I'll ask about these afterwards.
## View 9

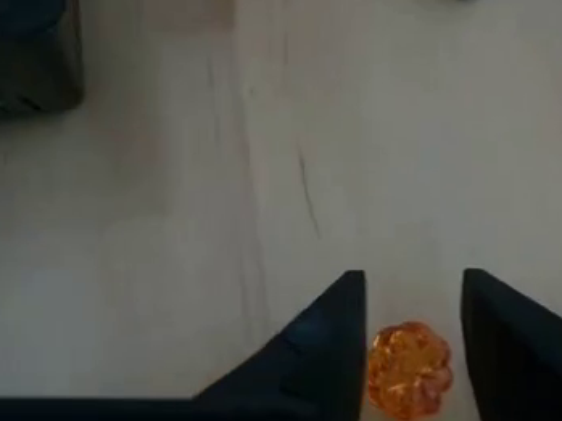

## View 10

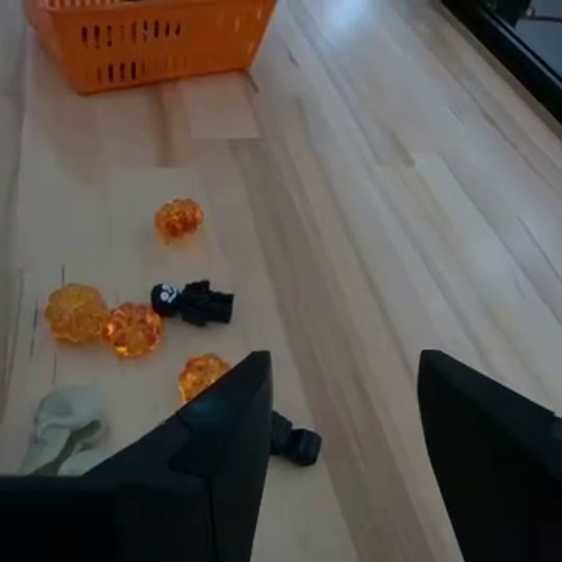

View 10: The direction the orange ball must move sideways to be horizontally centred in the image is right.
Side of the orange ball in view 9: right.
